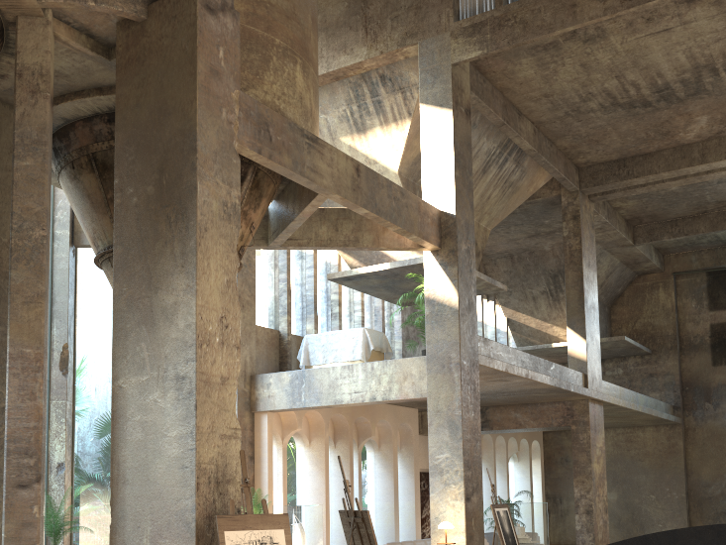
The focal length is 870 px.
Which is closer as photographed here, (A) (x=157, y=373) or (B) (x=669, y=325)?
(A) (x=157, y=373)

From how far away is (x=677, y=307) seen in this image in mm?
28783

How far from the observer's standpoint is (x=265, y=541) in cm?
732

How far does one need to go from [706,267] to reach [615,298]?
9.55 ft

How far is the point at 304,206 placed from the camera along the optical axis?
12424 millimetres

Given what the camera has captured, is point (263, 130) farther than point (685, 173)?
No

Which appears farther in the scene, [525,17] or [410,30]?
[410,30]

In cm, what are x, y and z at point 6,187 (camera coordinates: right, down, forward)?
(-426, -100, 1052)

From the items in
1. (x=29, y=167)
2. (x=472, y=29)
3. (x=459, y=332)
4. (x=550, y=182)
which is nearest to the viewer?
(x=29, y=167)

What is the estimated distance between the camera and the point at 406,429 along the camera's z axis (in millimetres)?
21219

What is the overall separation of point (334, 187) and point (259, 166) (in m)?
1.02

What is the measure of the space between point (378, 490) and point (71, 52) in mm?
13354

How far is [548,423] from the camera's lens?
20.4m

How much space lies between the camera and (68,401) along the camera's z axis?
518 inches

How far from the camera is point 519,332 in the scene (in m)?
28.2

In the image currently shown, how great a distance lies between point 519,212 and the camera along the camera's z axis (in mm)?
22766

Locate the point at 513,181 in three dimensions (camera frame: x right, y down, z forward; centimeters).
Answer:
(338, -200, 2031)

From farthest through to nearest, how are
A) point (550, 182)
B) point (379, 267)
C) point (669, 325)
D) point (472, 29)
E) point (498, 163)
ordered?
point (669, 325) → point (550, 182) → point (498, 163) → point (379, 267) → point (472, 29)

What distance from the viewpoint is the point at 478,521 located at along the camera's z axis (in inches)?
538

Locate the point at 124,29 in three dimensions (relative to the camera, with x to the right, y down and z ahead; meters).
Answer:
(-2.38, -2.39, 9.05)

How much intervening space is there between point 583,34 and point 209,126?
917 cm

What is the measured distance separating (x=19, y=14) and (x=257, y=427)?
944 centimetres

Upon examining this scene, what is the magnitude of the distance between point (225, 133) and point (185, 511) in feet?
11.9
